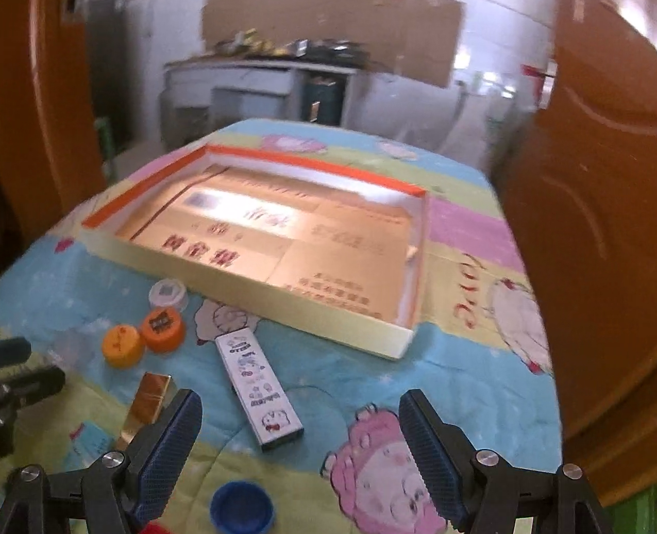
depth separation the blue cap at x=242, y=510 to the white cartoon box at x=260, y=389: 4.8 cm.
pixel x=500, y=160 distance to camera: 140.7 cm.
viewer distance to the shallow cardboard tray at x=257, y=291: 20.3 cm.
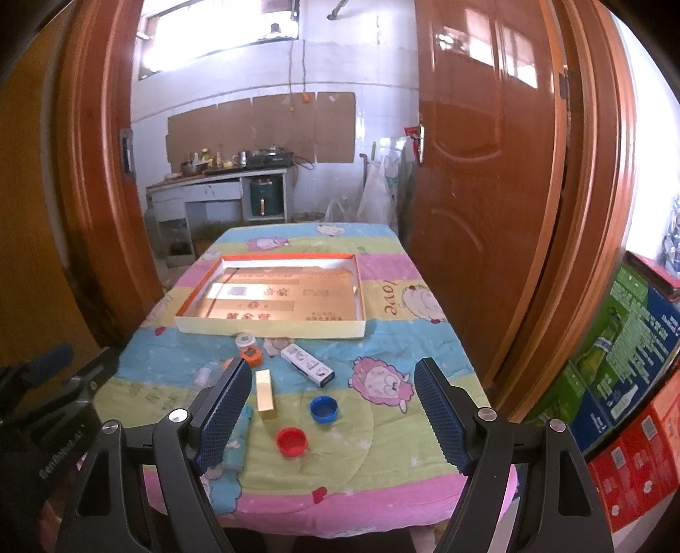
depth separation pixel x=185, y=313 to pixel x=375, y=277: 13.9 cm.
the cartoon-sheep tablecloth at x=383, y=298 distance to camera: 46.6 cm.
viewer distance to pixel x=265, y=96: 175.9 cm.
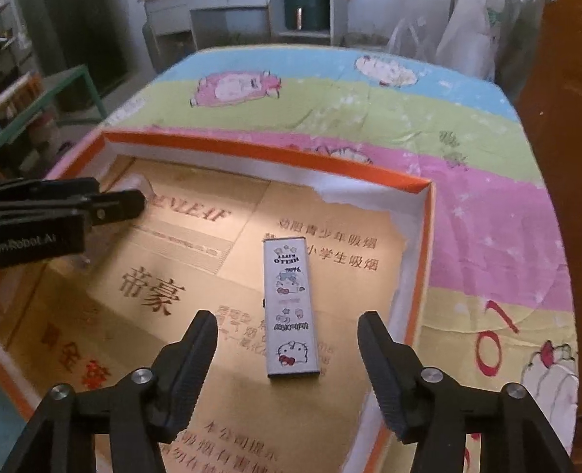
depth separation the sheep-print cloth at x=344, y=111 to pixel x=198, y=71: 11.3 cm.
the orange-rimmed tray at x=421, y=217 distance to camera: 17.2 cm.
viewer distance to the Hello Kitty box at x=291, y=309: 14.7 cm.
